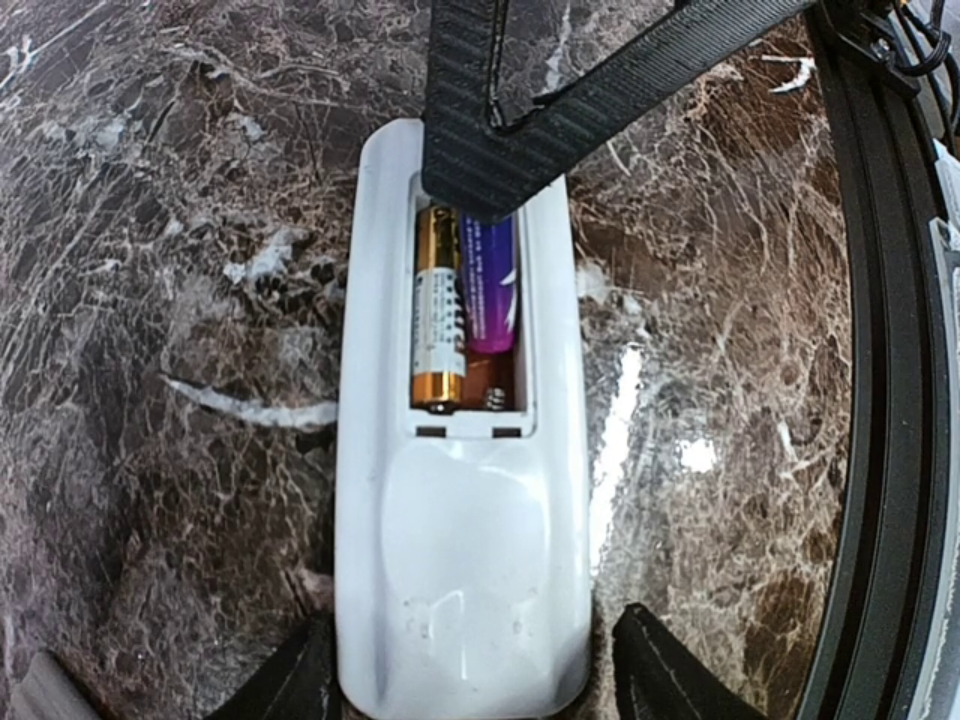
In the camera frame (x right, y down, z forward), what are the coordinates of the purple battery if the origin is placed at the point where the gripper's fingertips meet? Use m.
[0.002, -0.069, 0.005]
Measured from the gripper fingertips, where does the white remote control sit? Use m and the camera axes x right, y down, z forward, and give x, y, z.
[-0.004, -0.029, -0.006]
